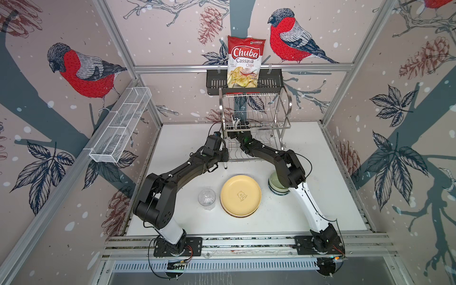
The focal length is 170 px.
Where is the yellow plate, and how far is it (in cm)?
(240, 195), 86.2 cm
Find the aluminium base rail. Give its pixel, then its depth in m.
(275, 251), 0.736 m
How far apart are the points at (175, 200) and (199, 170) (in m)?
0.146
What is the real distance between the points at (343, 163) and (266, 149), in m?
0.624
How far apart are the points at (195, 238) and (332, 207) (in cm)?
67.5
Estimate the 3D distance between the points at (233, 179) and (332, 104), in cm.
82.4
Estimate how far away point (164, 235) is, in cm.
56.4
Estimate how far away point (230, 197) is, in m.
0.861
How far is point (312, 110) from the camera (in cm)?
121.5
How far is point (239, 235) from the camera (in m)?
0.787
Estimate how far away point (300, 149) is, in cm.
108.8
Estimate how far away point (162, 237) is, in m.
0.583
